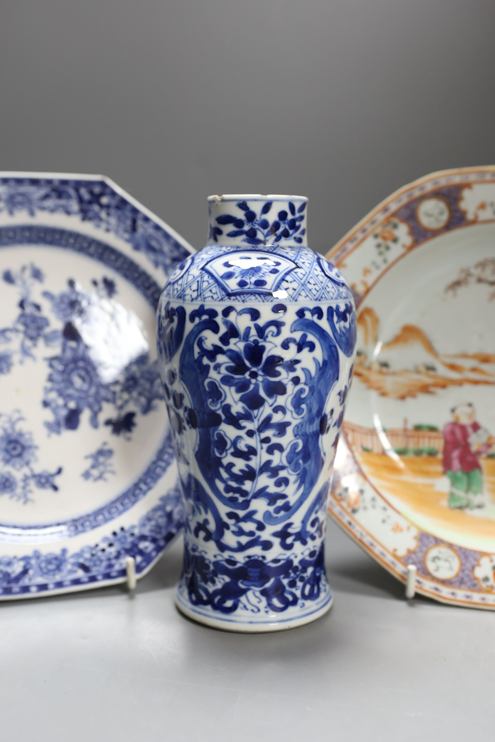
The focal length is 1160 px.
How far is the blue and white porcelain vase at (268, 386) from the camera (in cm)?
54.9
